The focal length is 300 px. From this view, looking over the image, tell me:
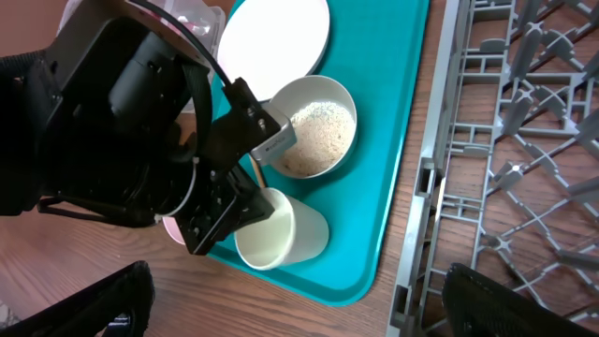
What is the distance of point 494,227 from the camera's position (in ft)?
0.92

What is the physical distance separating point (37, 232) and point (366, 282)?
755 millimetres

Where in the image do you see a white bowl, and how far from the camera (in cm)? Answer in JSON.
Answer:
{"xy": [314, 126], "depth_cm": 37.4}

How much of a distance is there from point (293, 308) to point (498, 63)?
0.34m

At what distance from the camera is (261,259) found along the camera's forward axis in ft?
0.92

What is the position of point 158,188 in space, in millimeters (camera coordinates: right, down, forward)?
(-97, 15, 213)

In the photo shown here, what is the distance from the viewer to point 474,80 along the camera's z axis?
0.30 metres

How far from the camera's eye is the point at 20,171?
0.15 m

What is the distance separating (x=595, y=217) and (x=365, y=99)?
233mm

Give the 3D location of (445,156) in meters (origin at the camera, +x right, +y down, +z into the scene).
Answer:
(0.144, -0.010, 0.295)

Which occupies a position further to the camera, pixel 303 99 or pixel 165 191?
pixel 303 99

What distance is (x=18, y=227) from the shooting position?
72.8cm

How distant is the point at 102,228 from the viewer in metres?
0.57

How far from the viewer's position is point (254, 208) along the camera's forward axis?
0.886 feet

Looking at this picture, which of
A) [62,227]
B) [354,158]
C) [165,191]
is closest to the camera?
[165,191]

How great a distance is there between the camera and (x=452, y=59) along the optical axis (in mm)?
247

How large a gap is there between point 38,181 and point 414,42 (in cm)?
36.3

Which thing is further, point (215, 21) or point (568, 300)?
point (215, 21)
